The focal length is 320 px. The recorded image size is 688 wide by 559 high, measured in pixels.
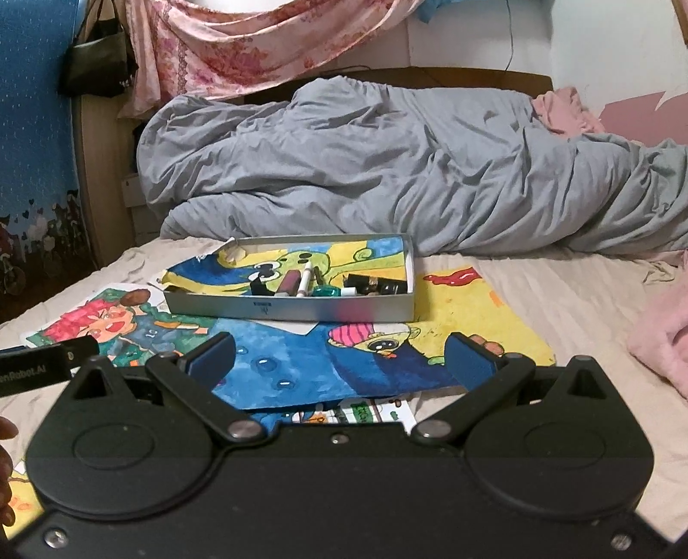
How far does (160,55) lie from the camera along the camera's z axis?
2.564ft

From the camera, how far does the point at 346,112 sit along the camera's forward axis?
662mm

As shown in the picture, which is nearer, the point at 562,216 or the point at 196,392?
the point at 196,392

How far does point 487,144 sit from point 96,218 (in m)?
1.18

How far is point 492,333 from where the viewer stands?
31.5 cm

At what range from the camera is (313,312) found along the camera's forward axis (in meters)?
0.35

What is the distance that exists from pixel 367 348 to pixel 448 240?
0.928 ft

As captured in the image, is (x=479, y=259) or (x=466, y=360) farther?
(x=479, y=259)

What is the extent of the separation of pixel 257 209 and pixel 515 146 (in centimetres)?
54.1

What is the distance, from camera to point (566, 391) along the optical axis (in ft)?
0.20

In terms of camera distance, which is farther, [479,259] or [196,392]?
[479,259]

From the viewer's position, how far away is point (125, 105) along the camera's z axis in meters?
0.80

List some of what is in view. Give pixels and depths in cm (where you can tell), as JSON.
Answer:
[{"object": "white pen-like tube", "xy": [305, 279]}, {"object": "shallow silver tin tray", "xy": [296, 308], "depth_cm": 35.5}, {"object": "rumpled grey duvet", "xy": [386, 163], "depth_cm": 60.4}, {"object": "teal bottle", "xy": [325, 292]}]

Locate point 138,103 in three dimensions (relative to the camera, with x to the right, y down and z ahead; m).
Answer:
(-0.674, -0.530, 0.791)

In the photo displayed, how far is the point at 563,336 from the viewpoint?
0.29 metres

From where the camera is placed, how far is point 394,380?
264 millimetres

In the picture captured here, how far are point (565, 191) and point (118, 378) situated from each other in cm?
56.1

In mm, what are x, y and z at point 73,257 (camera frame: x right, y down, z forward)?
(-894, -24, 776)
